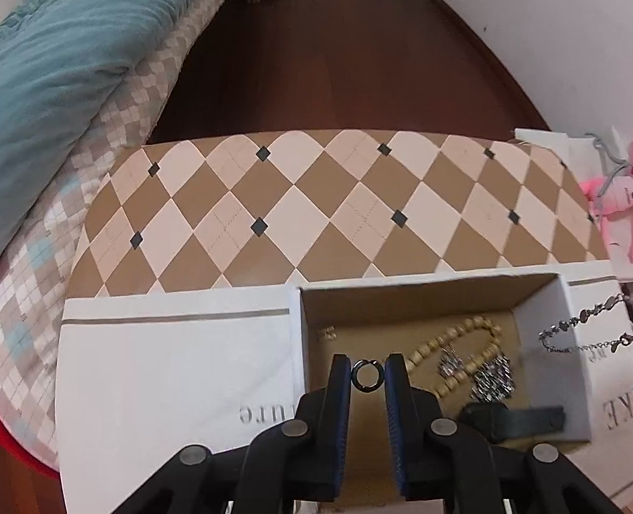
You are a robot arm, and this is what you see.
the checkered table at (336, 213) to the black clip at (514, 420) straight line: 212 mm
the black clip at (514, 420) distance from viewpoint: 158 mm
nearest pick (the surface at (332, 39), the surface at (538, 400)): the surface at (538, 400)
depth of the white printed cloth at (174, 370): 227 mm
